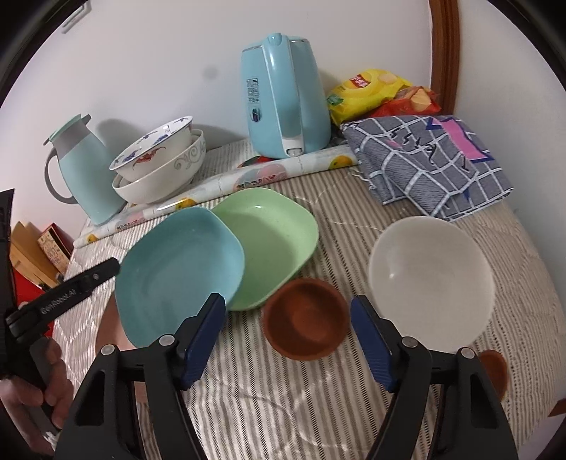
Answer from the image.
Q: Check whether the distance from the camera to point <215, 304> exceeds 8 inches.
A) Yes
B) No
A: B
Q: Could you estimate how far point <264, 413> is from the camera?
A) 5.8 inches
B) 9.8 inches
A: A
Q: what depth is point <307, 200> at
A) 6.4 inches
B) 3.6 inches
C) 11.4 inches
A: C
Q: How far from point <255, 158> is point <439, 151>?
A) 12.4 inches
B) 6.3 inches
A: A
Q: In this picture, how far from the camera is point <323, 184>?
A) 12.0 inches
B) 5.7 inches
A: A
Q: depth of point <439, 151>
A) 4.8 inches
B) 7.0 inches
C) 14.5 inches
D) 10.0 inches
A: D
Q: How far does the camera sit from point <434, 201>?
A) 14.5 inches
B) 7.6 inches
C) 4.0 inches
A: B
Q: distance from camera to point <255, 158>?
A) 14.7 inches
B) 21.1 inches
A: A
